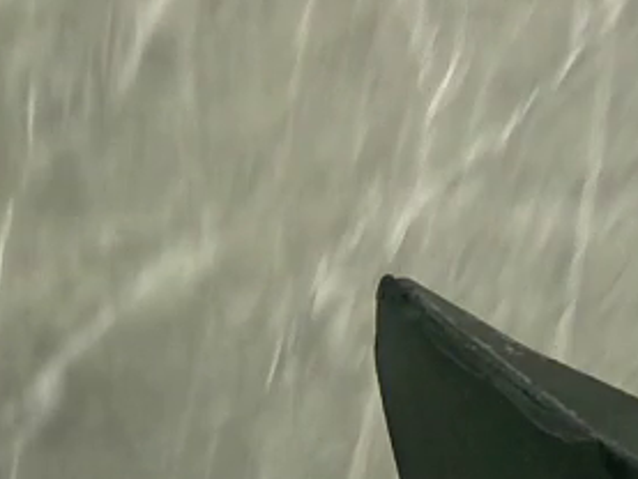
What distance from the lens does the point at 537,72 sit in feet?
1.65

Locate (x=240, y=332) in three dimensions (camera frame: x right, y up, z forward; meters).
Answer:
(-0.035, -0.041, 0.401)

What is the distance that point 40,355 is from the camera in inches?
13.92

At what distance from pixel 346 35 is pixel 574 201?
0.16m

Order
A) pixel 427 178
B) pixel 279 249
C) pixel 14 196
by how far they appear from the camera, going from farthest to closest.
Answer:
pixel 427 178, pixel 279 249, pixel 14 196

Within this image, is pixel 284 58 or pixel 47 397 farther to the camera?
pixel 284 58

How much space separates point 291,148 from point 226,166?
3.5 cm

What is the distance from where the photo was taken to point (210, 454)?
39.1 cm

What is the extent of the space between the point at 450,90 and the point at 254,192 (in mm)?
124

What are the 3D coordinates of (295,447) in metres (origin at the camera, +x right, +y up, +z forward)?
(-0.012, -0.092, 0.412)

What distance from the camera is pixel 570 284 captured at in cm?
50.2

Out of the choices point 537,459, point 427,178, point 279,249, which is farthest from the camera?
point 427,178

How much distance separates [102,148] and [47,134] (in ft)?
0.08

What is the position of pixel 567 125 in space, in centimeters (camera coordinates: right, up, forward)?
(13.0, 6.2, 51.0)

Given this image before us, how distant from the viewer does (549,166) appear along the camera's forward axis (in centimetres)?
50.1

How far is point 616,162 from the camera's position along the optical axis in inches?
20.69

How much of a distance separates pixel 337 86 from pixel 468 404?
13.23 inches

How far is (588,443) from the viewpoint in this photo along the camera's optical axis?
8.8 centimetres

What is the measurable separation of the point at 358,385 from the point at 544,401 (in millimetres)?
336

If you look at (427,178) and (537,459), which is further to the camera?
(427,178)

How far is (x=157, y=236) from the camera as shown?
38.3 centimetres

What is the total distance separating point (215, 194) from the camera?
398mm
